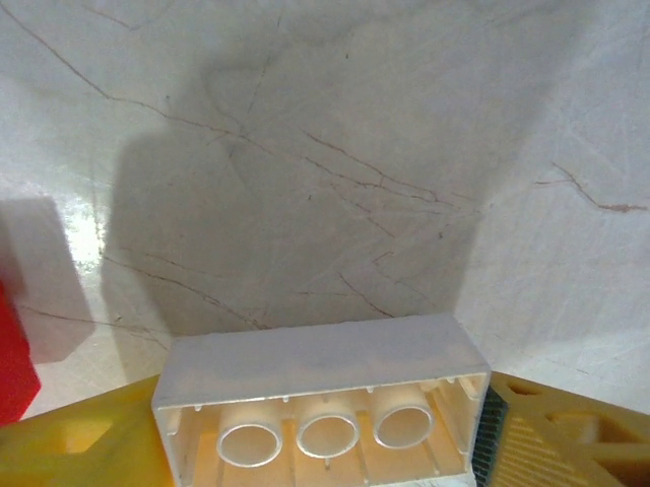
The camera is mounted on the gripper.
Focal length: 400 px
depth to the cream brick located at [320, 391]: 75 mm
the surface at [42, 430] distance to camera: 66 mm
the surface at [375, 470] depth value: 88 mm
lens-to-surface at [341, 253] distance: 89 mm
